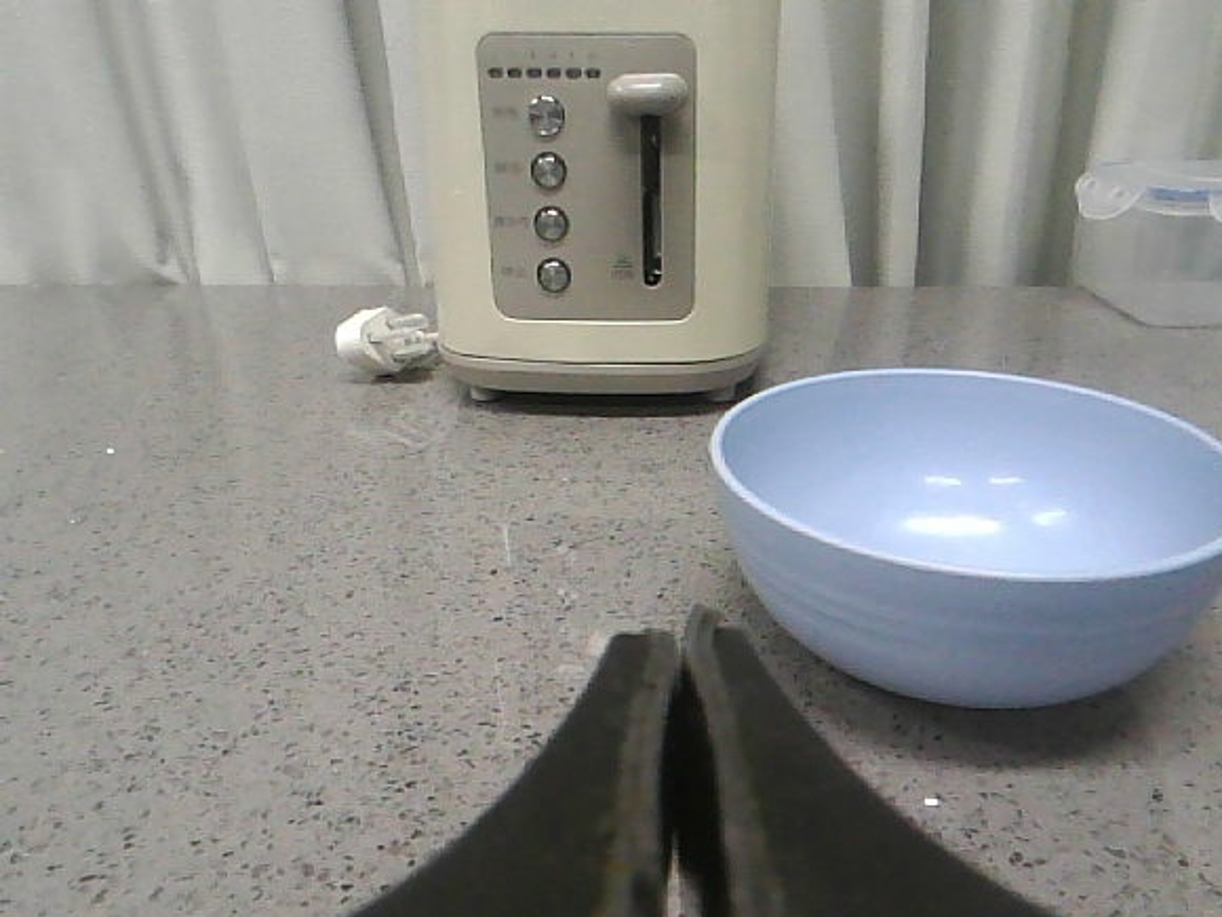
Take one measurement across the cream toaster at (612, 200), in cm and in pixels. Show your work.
Actual span ~ 13.7 cm
Edge pixels: (430, 200), (765, 200)
Span in the image = 765 - 430 = 335 px
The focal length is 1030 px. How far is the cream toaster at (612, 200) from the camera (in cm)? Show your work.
Distance = focal length * actual span / span in the image = 1030 * 13.7 / 335 = 42.1 cm
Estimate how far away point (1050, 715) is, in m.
0.26
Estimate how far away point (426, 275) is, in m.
0.68
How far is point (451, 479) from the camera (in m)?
0.39
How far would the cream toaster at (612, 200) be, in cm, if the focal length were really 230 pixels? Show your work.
Distance = focal length * actual span / span in the image = 230 * 13.7 / 335 = 9.4 cm
